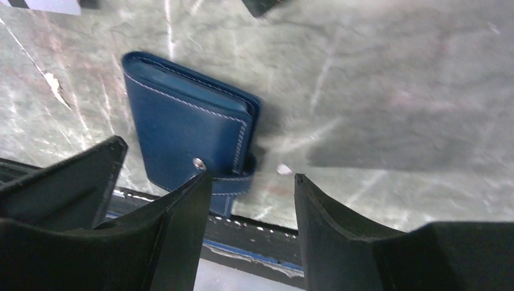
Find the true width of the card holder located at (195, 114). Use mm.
78
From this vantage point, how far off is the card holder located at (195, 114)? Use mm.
132
